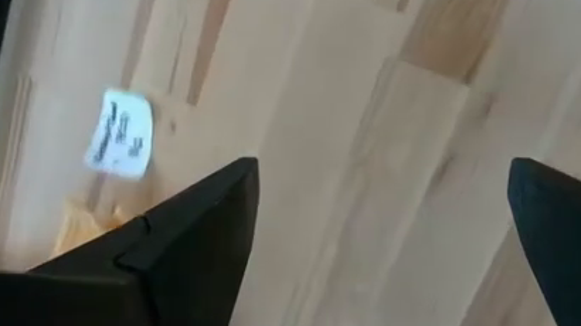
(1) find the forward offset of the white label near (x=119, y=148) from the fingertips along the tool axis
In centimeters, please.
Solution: 15.0 cm or so.
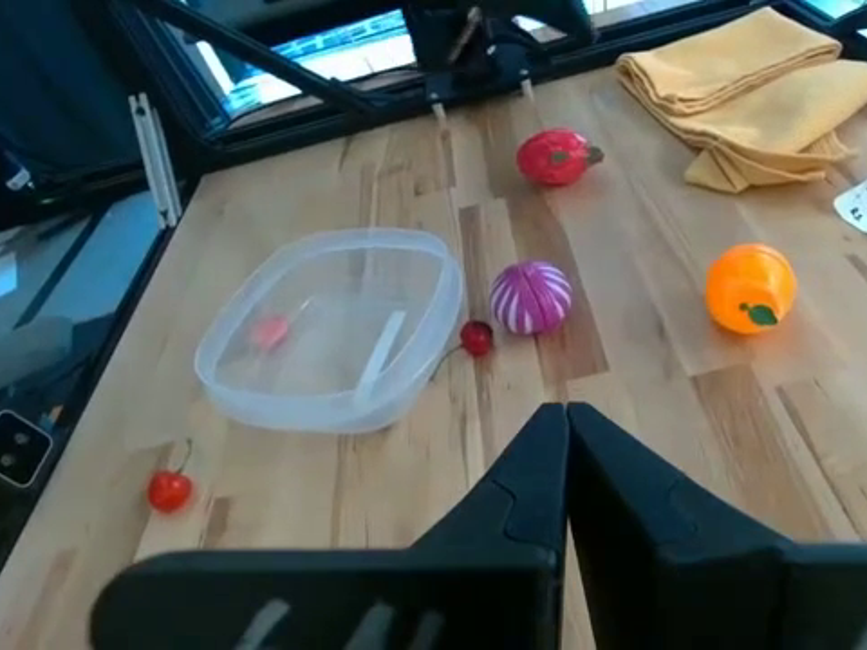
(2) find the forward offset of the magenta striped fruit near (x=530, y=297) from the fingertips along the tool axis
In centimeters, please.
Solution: 28.6 cm or so.
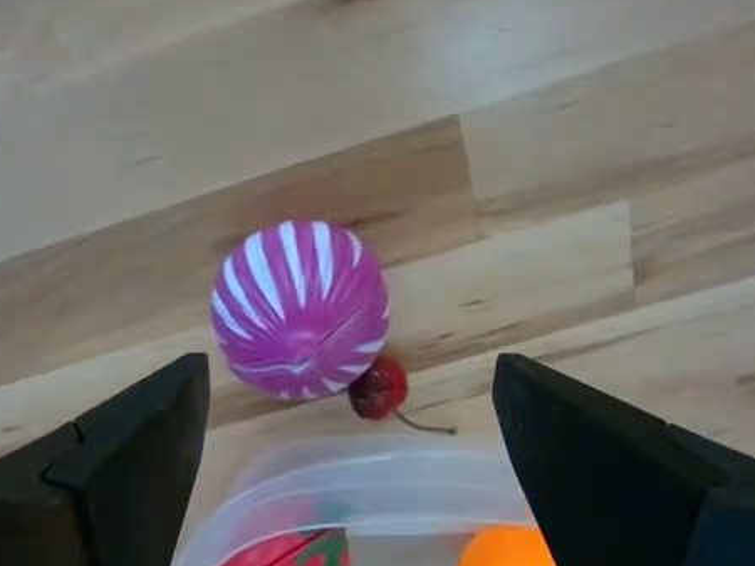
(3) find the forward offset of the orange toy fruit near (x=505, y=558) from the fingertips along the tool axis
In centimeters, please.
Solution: 6.4 cm or so.
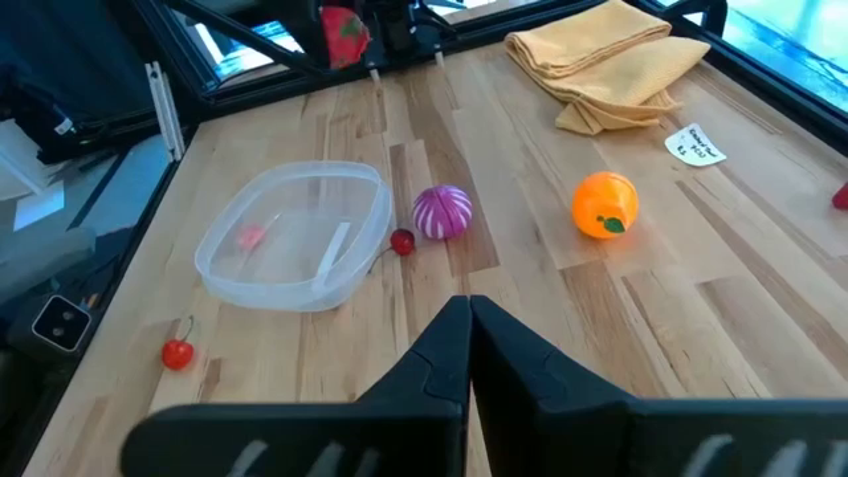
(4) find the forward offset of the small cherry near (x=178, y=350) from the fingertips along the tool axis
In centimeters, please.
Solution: 21.3 cm or so.
